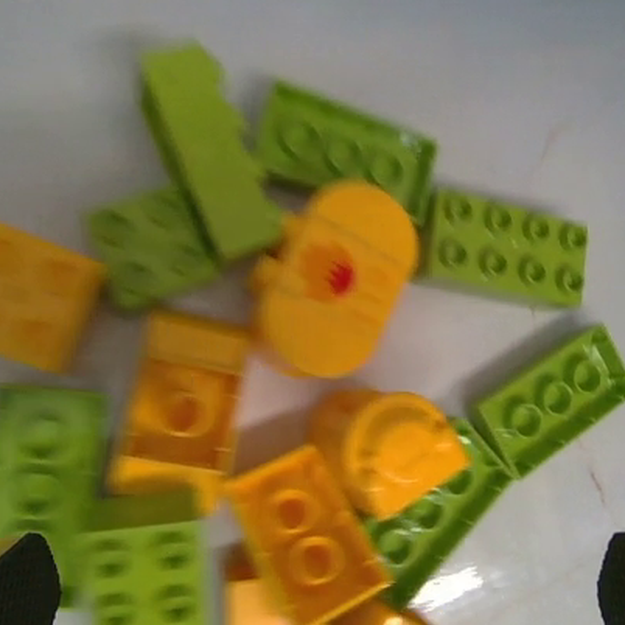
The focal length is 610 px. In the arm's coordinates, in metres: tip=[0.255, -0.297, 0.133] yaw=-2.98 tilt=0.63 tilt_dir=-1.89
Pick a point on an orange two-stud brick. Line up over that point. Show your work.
Orange two-stud brick: at (308, 534)
Spot straight below the gripper: (225, 487)
Error right in the image ~ 0.025 m
Error up in the image ~ -0.015 m
Image right, in the arm's axes = (cos(yaw), sin(yaw)) = (cos(-2.98), sin(-2.98)) = (-0.987, -0.161)
Image up, in the arm's axes = (-sin(yaw), cos(yaw)) = (0.161, -0.987)
Move = error right * image right + error up * image up = 0.025 * (-0.987, -0.161) + (-0.015) * (0.161, -0.987) = (-0.027, 0.011) m
New position = tip + move = (0.255, -0.297) + (-0.027, 0.011) = (0.228, -0.286) m
Length of the move = sqrt((-0.027)**2 + 0.011**2) = 0.029 m
Already lined up (within 0.02 m)? 0.029 >= 0.02, so no
